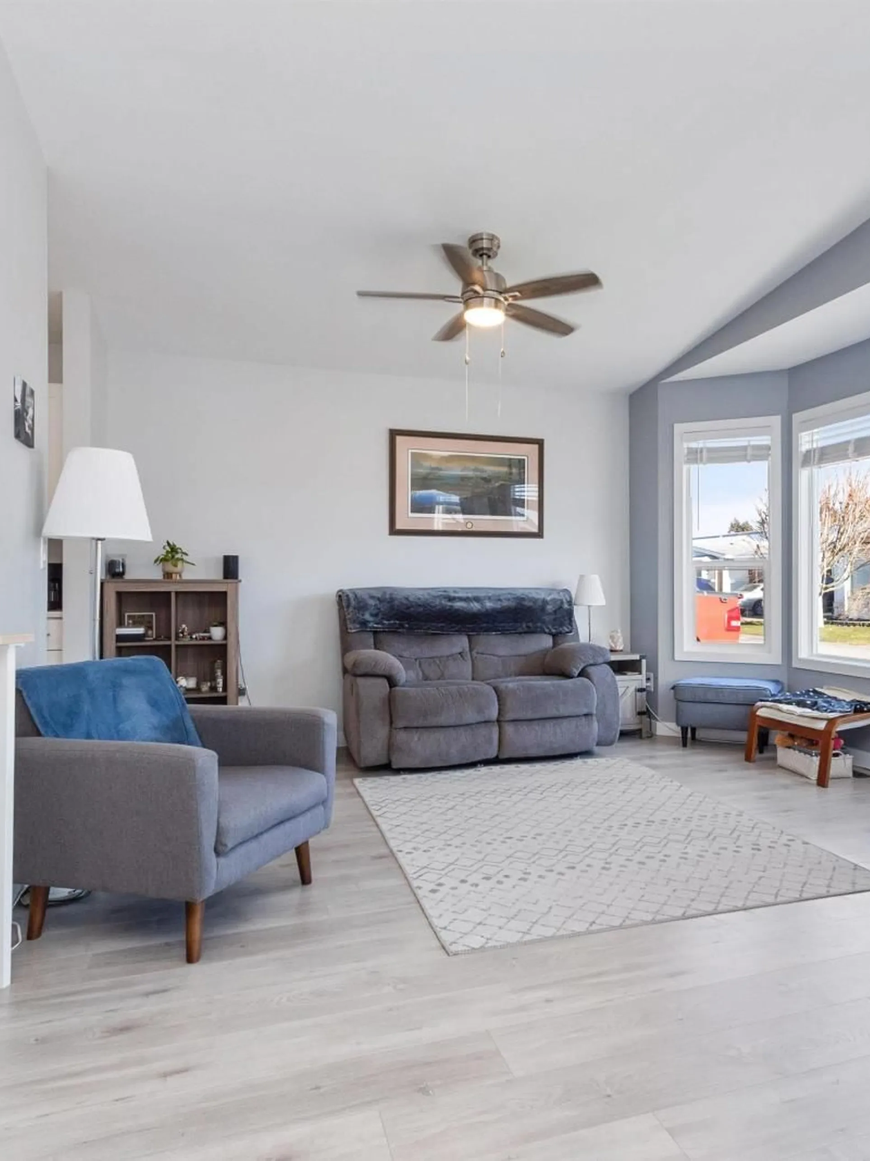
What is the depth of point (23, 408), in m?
2.650
